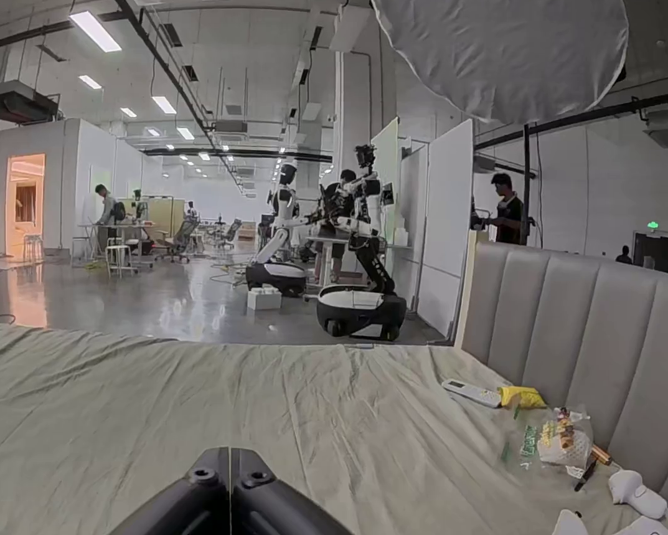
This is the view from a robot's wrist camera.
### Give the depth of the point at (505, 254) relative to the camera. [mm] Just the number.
965

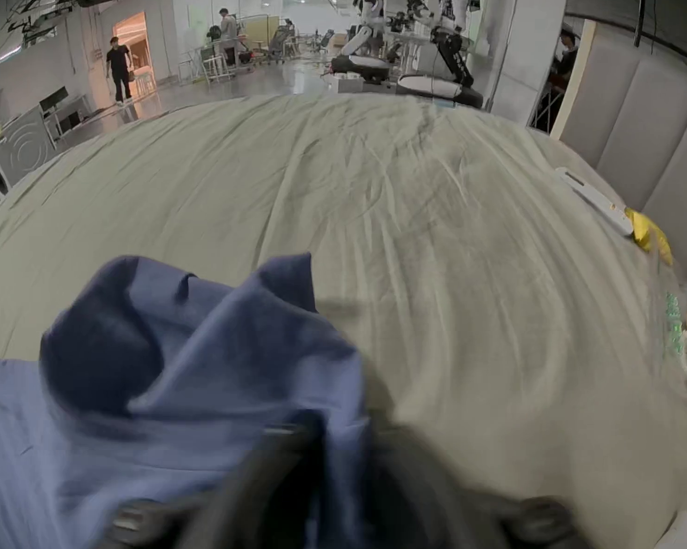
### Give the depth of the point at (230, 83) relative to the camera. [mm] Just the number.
3288

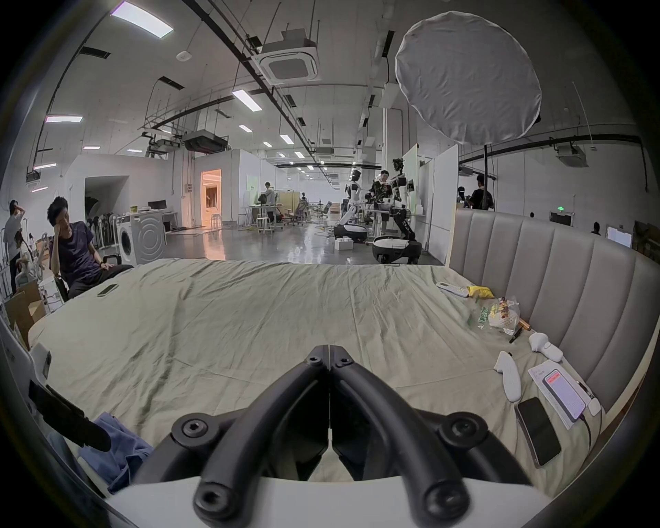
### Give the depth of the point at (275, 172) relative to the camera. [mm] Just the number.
6872

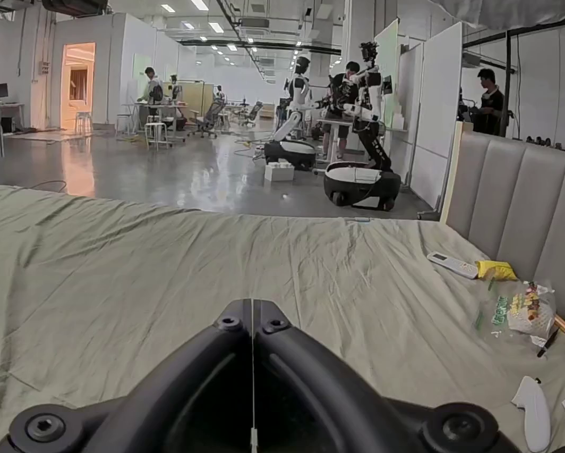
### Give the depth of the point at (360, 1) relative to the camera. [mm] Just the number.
4725

